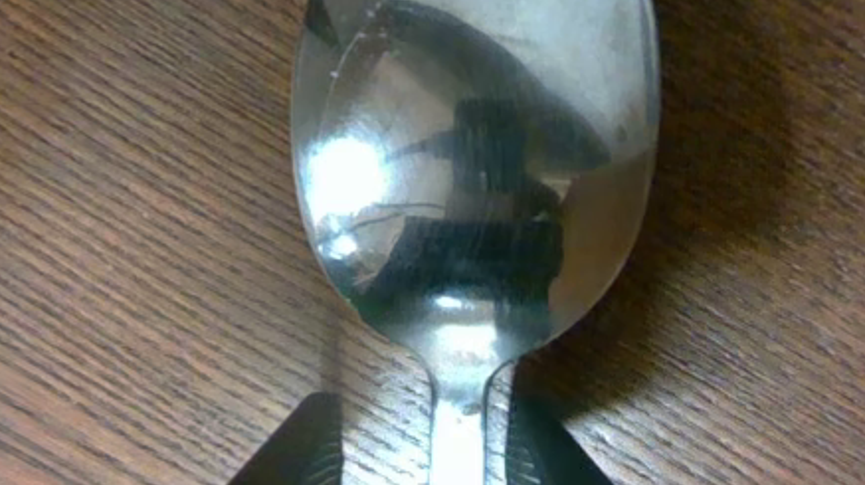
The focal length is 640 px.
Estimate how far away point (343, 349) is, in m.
0.098
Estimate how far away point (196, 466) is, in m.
0.106
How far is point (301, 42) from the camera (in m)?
0.071
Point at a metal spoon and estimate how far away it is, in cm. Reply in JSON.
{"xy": [476, 109], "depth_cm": 6.6}
